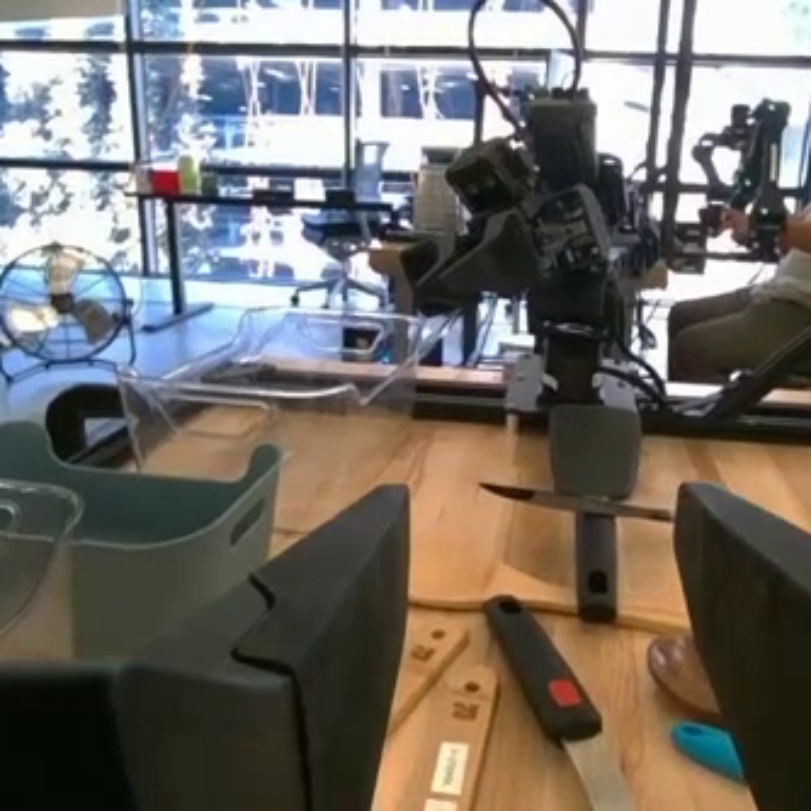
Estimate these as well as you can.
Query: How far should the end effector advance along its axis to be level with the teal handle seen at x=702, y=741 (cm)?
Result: 17.7 cm
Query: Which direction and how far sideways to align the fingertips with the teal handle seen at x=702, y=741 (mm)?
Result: 89 mm right
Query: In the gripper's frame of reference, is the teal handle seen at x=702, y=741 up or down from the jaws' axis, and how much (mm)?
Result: 214 mm down
